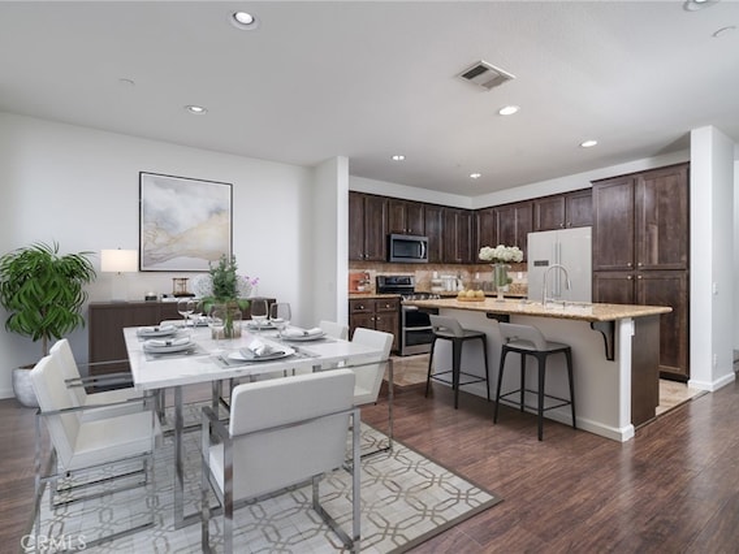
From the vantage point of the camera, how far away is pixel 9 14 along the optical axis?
2.21m

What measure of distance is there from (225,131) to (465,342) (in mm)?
3419

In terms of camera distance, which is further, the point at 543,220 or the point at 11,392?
the point at 543,220

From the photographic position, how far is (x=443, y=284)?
22.6ft

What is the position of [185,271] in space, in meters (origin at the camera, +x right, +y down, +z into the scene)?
(-2.22, -0.07, 4.49)

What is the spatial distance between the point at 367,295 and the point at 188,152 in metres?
2.97

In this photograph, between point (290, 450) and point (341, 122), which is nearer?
point (290, 450)

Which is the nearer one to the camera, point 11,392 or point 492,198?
point 11,392

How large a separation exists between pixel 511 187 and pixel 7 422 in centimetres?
710

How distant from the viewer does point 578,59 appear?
8.82 feet

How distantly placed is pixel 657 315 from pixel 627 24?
2.21 m

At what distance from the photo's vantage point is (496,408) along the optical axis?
116 inches

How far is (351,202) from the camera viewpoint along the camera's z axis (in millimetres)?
5653

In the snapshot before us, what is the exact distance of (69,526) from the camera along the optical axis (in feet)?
5.84

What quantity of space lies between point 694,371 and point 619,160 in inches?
109

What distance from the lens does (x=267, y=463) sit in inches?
56.2

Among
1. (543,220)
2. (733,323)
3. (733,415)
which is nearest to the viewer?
(733,415)

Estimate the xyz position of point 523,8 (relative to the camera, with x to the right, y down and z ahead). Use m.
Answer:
(0.89, -1.55, 2.18)

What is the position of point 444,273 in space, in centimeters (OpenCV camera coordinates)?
(141, -6, 714)

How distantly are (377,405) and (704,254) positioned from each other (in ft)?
12.3

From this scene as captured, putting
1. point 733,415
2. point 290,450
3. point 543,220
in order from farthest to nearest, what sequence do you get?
1. point 543,220
2. point 733,415
3. point 290,450

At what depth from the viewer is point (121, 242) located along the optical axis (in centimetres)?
411

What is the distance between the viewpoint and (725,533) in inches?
69.6
